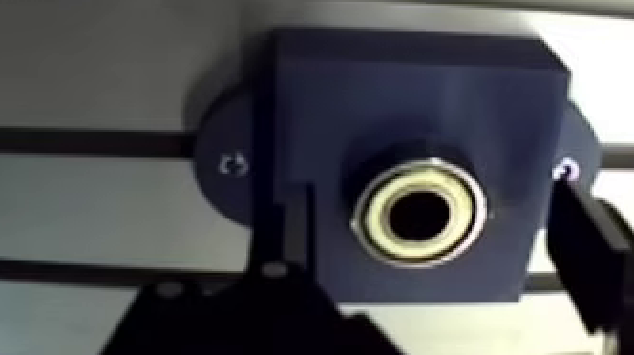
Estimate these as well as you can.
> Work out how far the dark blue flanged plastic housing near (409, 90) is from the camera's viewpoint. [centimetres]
17.7 cm
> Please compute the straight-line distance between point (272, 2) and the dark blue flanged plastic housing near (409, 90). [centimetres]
4.4 cm
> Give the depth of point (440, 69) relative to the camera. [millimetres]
175 mm
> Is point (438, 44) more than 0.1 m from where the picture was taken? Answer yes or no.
yes
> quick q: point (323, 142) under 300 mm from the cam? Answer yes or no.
yes
